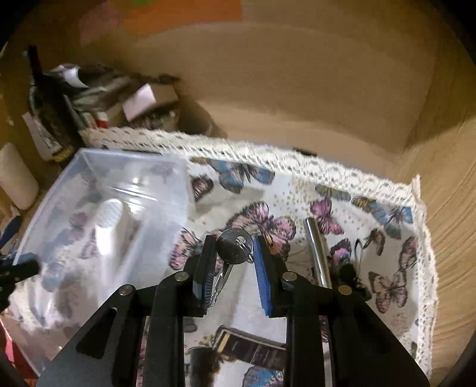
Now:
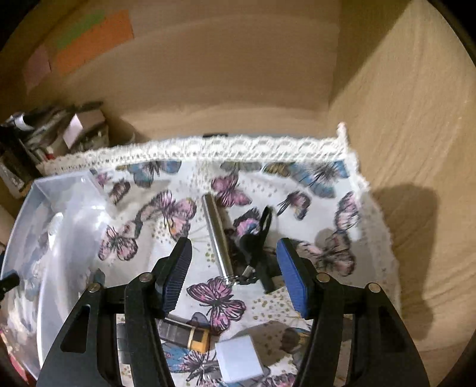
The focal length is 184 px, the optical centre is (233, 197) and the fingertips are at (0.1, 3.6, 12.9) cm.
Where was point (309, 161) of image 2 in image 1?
[386, 202]
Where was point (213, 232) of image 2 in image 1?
[318, 259]
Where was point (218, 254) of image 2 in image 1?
[322, 280]
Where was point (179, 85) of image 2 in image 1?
[277, 89]
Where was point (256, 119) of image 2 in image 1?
[341, 144]
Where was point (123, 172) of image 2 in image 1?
[203, 167]
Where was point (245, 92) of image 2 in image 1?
[338, 117]
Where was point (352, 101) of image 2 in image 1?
[428, 157]
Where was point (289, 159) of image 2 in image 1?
[372, 196]
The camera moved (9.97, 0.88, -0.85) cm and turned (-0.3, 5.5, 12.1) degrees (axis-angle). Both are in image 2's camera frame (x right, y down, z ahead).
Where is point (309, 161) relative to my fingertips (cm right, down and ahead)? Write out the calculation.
Same point in image 1: (386, 202)
Lens distortion: too large to triangulate
Depth by eye ≈ 23.3 cm
Right of the camera ≈ 10.4 cm
Down from the camera ≈ -5.0 cm
From the fingertips = (right, down, depth) - fingertips = (10.4, -5.0, 23.3) - (0.1, 3.6, 12.9) = (10.3, -8.6, 10.4) cm
Would the fingertips close on that exact spot? no
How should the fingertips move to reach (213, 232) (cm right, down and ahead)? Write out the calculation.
Same point in image 1: (318, 259)
Lens distortion: too large to triangulate
Depth by eye ≈ 17.9 cm
Right of the camera = (x - centre x) × depth / focal length = (213 - 233) × 17.9 / 184 = -1.9 cm
Down from the camera = (y - centre y) × depth / focal length = (232 - 197) × 17.9 / 184 = 3.4 cm
From the fingertips = (right, down, depth) - fingertips = (-1.9, 3.4, 17.9) - (0.1, 3.6, 12.9) = (-2.0, -0.2, 5.0) cm
Would the fingertips close on that exact spot? no
